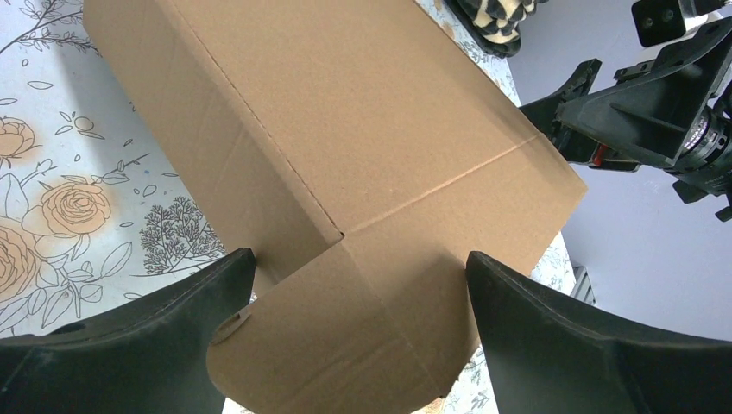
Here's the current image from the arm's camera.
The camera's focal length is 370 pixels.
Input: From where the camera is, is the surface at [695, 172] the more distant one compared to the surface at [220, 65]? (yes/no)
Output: Yes.
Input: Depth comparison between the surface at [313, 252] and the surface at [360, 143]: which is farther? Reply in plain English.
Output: In this photo, of the surface at [313, 252] and the surface at [360, 143], the more distant one is the surface at [360, 143].
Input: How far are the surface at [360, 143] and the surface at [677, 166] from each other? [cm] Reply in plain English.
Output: The distance of the surface at [360, 143] from the surface at [677, 166] is about 30.3cm.
